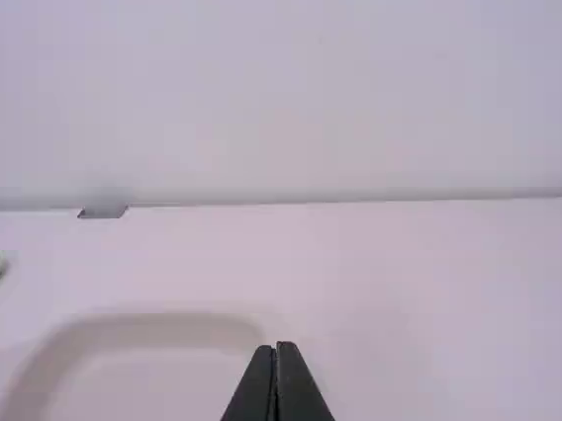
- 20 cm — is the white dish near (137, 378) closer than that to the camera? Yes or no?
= no
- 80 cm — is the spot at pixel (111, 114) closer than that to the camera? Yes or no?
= yes
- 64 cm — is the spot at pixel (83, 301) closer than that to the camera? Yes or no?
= yes
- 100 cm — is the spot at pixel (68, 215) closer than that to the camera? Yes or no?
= yes
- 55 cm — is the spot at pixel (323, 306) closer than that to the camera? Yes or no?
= yes
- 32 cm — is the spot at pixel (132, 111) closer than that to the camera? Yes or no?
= no
